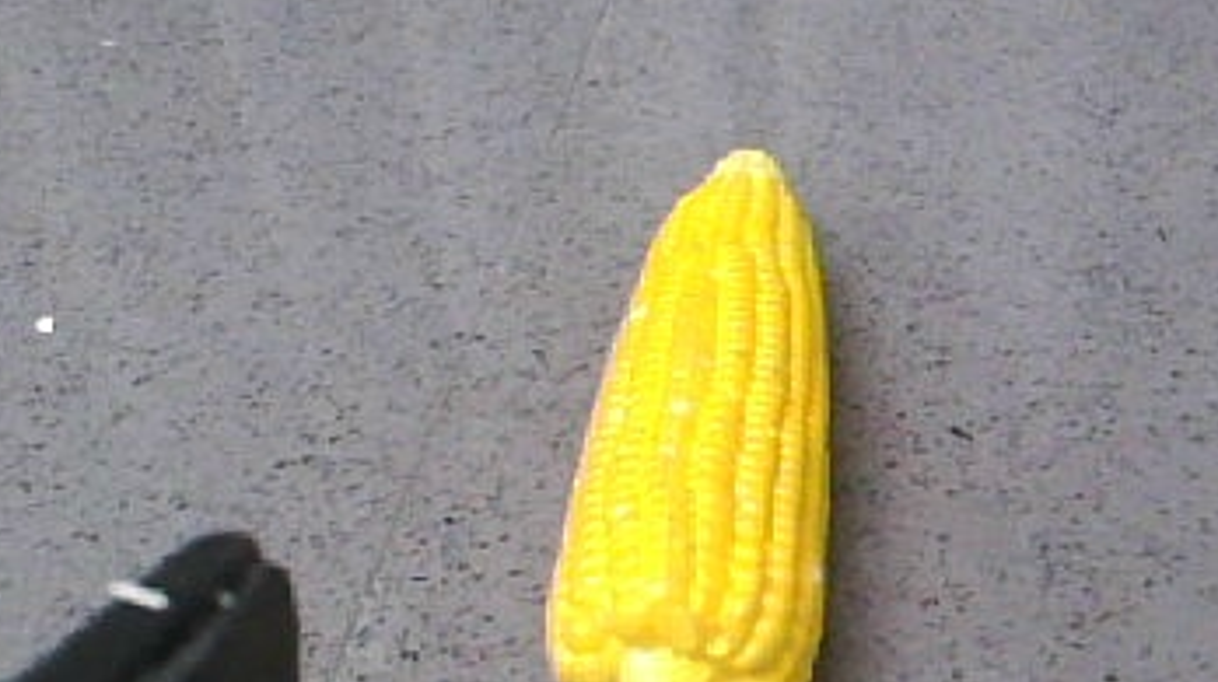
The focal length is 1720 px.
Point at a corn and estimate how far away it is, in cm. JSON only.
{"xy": [687, 589], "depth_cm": 30.3}
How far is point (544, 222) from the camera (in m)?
0.471
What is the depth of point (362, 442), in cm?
40.0
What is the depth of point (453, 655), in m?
0.349
